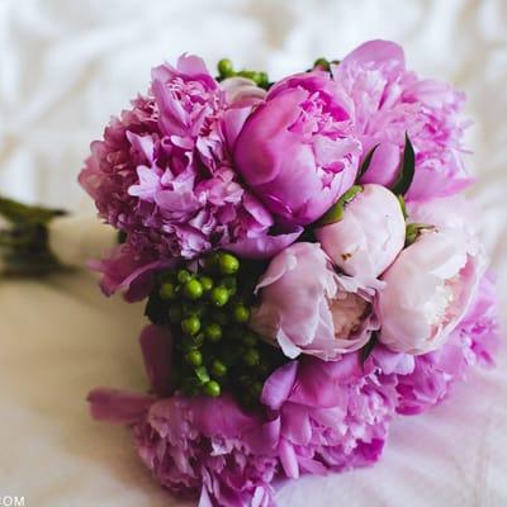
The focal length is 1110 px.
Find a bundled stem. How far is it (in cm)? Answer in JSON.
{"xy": [23, 240], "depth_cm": 80.0}
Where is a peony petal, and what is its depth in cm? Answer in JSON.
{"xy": [157, 356], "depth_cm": 61.5}
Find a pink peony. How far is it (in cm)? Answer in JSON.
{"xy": [173, 173], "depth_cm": 53.7}
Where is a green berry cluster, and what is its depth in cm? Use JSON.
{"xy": [213, 327], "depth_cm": 56.1}
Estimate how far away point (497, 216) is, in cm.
73.2
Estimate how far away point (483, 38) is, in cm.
93.6
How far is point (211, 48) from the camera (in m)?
0.953
